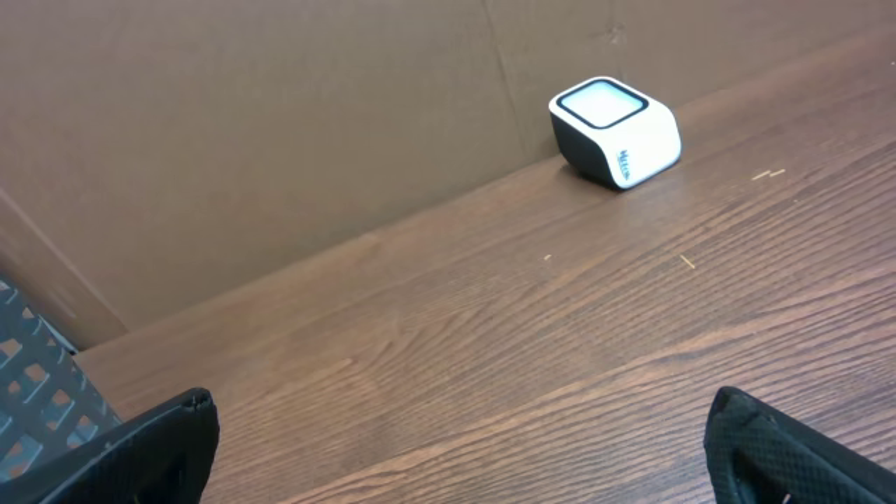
alignment offset from the gripper axis to the grey basket @ column 58, row 413: 23.2 cm left and 13.1 cm down.
forward fingertip travel left to the grey basket @ column 58, row 413: 12.6 cm.
